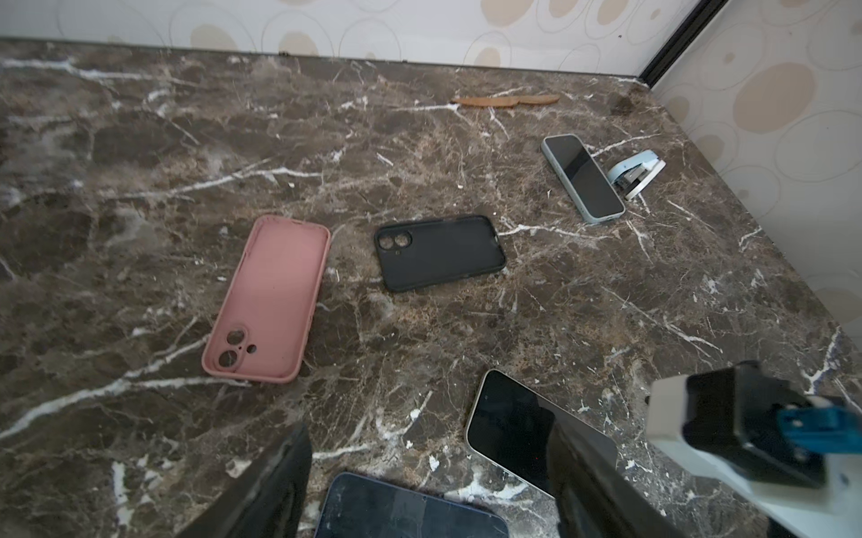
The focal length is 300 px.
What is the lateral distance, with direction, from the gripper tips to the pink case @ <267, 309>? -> 0.14 m left.
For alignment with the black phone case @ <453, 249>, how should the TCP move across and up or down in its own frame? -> 0.03 m right and 0.05 m down.
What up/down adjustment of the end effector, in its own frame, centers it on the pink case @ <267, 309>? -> 0.07 m down.
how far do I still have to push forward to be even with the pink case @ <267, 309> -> Approx. 0.17 m.
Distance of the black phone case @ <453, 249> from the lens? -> Approx. 0.35 m.
